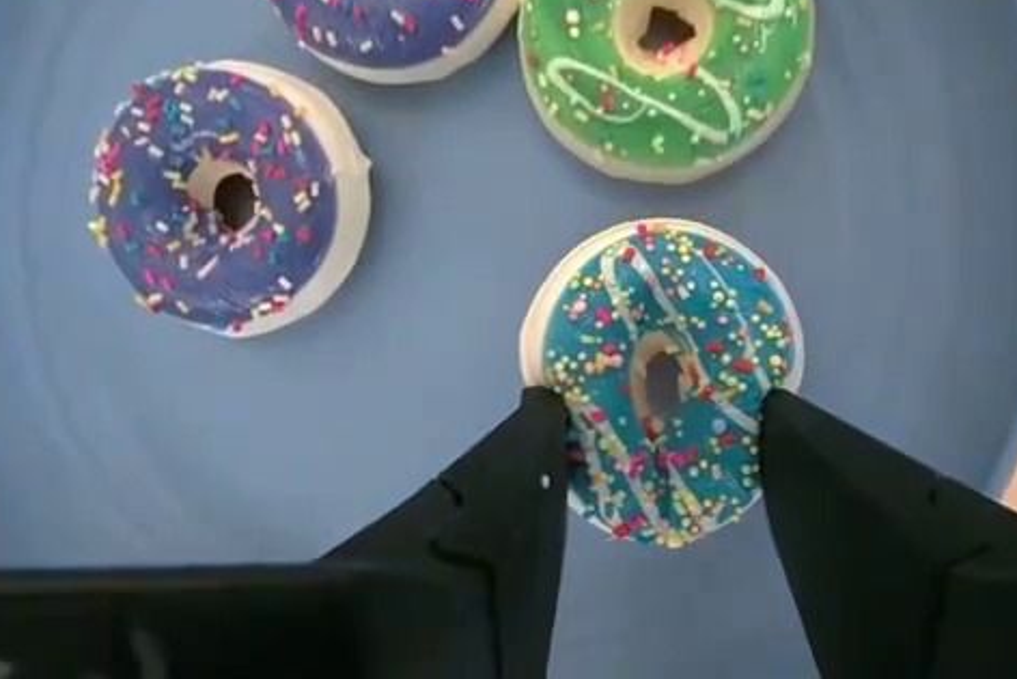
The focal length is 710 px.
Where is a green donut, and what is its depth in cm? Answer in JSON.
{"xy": [664, 111], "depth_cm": 11.3}
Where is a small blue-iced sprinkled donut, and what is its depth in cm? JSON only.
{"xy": [233, 162], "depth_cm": 12.4}
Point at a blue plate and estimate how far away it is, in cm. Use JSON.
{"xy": [128, 440], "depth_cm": 13.5}
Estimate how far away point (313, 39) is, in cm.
12.1
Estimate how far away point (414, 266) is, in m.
0.13
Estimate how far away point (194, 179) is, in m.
0.12
